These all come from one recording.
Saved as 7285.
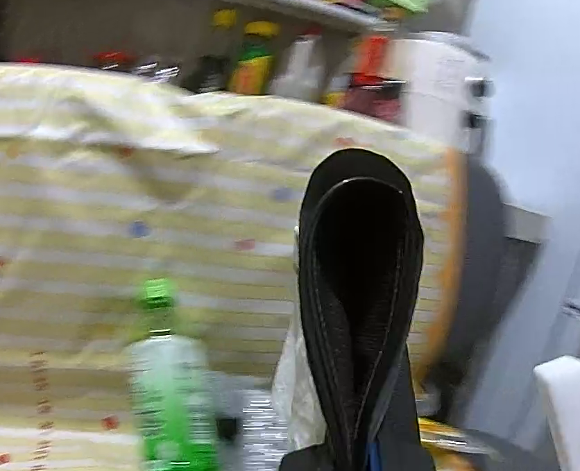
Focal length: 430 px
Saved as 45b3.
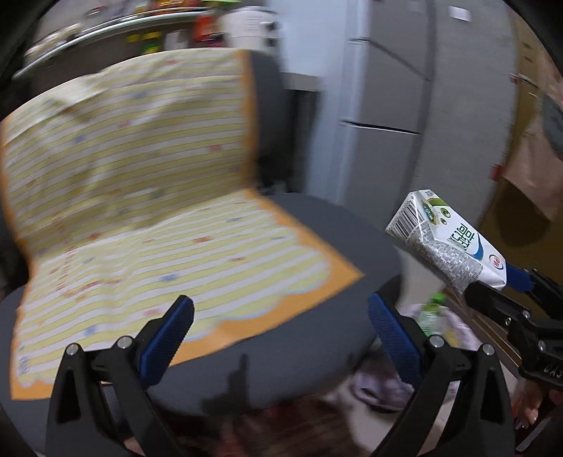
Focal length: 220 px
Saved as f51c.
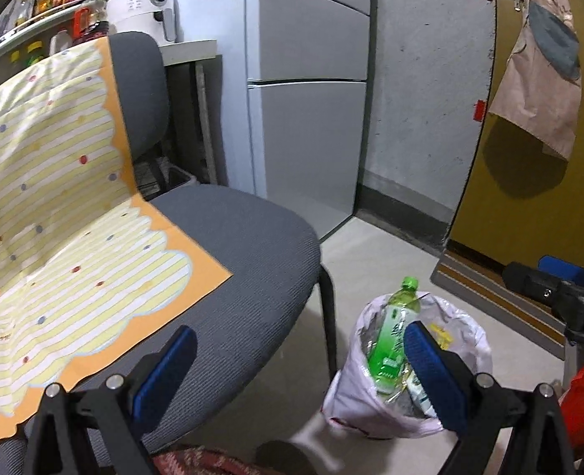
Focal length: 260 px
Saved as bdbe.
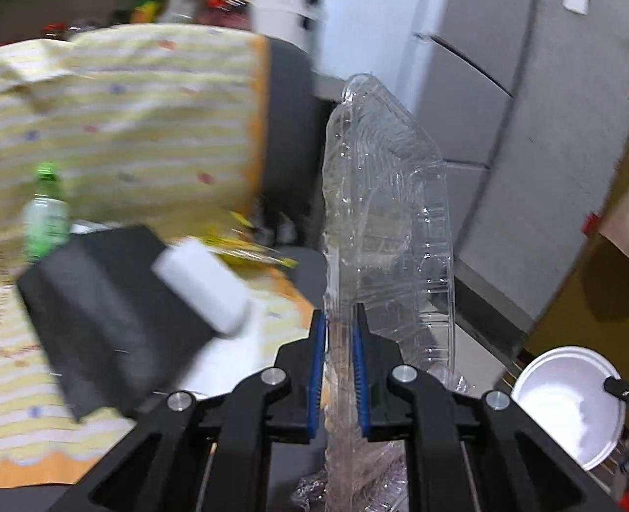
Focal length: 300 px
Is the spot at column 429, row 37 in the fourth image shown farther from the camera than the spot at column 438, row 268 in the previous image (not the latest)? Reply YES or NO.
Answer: NO.
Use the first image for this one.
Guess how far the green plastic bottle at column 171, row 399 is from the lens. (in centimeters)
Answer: 28.8
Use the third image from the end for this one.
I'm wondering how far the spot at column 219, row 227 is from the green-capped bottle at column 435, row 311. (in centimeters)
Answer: 51.7
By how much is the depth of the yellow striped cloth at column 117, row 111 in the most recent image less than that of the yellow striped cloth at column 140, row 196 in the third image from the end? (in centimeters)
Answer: 5.2
